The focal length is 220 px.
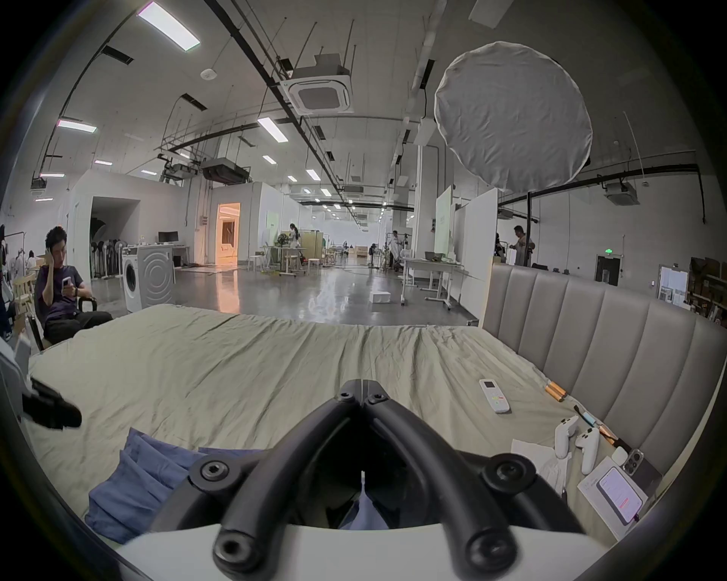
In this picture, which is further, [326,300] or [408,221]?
[408,221]

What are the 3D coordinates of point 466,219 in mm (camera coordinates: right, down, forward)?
(1744, -1215, 3267)

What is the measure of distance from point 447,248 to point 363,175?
5.600 metres

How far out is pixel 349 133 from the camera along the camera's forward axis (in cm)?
584.7

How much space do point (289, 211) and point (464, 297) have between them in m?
6.569

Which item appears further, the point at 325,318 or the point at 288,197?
the point at 288,197

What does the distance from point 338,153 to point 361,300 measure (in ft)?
20.574

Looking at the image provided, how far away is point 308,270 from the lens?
19.850ft

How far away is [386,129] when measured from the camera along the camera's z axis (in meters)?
5.513

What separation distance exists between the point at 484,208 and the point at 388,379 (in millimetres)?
2858

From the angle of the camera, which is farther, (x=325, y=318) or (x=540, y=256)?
(x=540, y=256)

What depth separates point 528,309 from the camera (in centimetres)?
67.4

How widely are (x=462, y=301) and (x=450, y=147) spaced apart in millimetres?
2714

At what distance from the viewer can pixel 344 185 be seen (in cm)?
760.3

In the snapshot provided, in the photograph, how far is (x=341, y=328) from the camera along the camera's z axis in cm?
94.3

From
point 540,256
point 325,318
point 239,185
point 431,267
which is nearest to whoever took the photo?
point 325,318

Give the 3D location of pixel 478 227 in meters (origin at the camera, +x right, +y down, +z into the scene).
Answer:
(1.663, -0.912, 2.742)

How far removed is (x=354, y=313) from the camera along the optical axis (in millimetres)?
2851

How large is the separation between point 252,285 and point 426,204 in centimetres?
492.7

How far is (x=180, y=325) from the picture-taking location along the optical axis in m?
0.741

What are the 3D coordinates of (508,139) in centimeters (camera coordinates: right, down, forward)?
(71.9, -75.4, 72.9)

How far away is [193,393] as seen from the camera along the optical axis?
387 mm

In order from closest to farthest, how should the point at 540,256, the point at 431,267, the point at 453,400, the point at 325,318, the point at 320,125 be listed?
1. the point at 453,400
2. the point at 325,318
3. the point at 431,267
4. the point at 320,125
5. the point at 540,256
